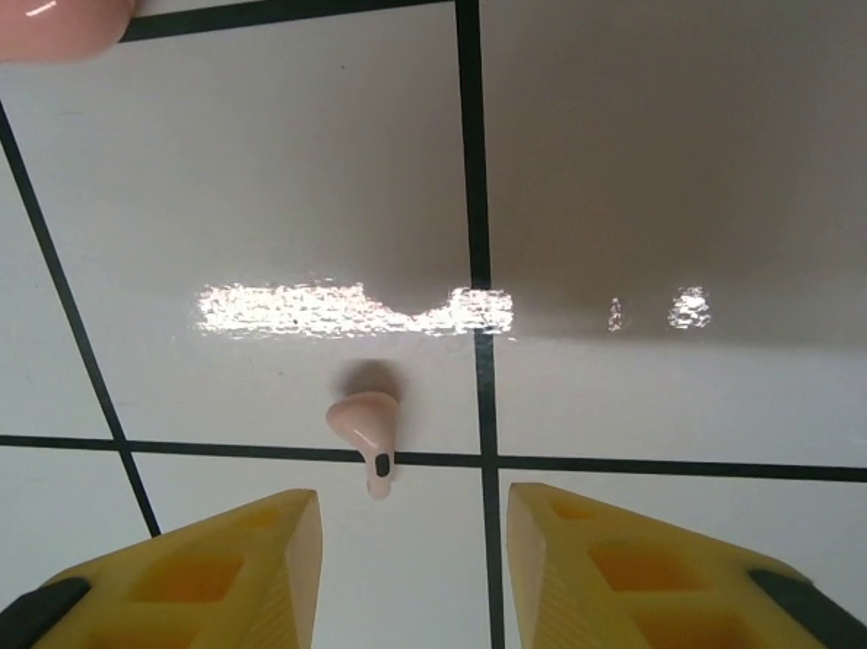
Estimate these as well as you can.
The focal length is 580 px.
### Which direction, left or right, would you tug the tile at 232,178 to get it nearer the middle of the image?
right

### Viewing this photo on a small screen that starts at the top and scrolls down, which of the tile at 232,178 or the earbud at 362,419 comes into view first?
the tile

